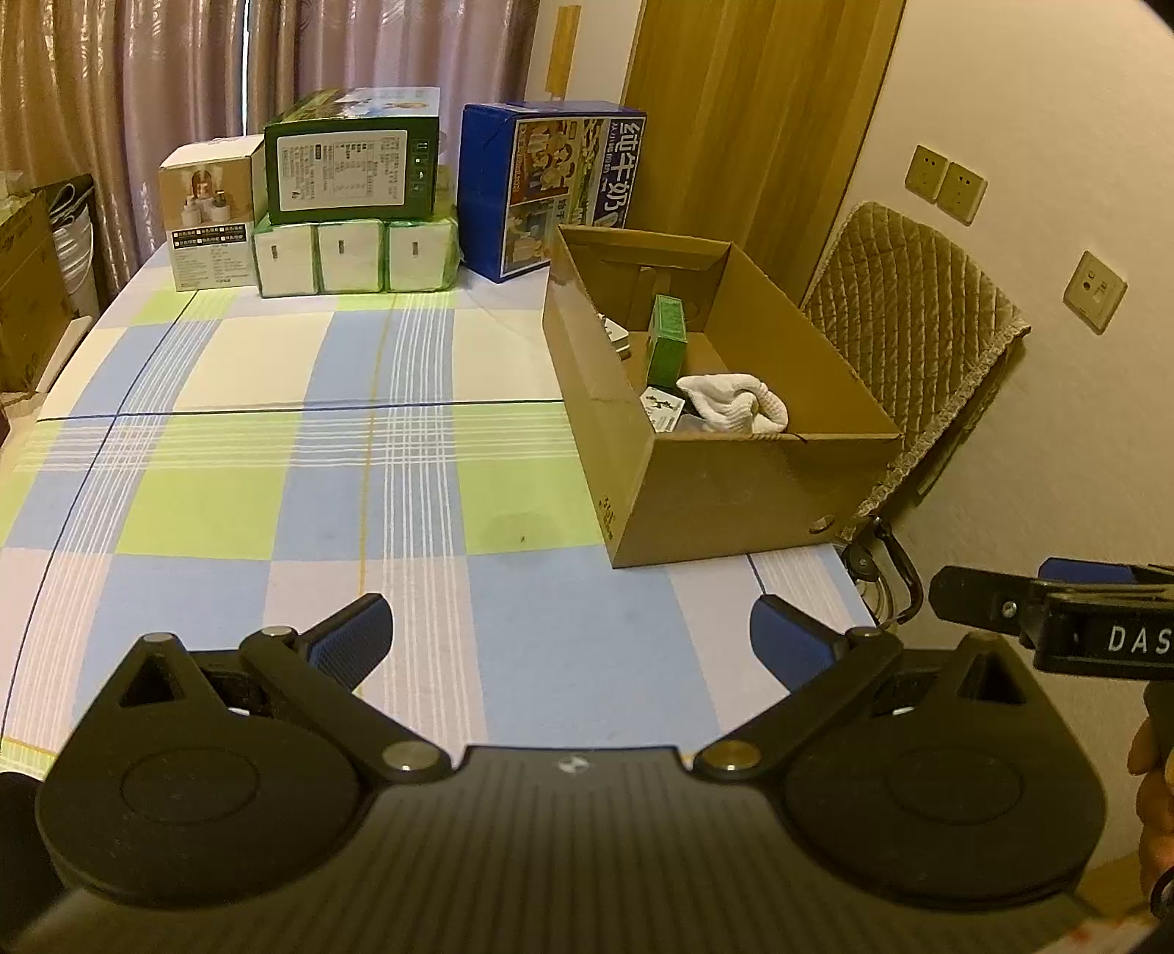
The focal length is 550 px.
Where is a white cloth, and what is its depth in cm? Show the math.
Pixel: (735, 402)
Opposite edges: (693, 403), (784, 403)
Apparent size = 784 − 693 = 91 px
Real size ≈ 8.9 cm
Distance = focal length × real size ÷ apparent size = 550 × 8.9 ÷ 91 = 53.8 cm
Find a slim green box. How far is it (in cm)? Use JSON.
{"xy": [666, 329], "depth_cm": 53.5}
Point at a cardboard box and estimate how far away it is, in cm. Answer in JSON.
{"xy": [690, 494], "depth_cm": 35.3}
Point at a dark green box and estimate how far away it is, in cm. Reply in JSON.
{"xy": [344, 153], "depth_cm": 49.3}
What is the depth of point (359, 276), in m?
0.603
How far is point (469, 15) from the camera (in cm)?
111.9
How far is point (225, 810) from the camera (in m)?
0.042
